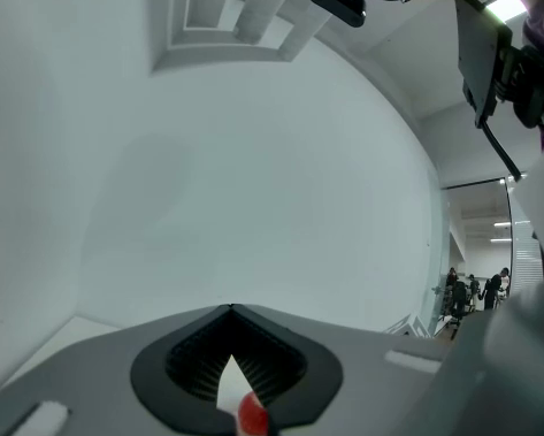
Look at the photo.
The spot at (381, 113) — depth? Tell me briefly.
1.178 m from the camera.
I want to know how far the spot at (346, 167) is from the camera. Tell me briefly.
Approximately 0.821 m.
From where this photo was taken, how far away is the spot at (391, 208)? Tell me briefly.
That's 1.034 m.
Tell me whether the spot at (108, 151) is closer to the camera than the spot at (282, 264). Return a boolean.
true
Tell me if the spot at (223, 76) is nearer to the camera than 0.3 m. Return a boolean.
false
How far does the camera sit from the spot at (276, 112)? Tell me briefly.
Close to 0.645 m.
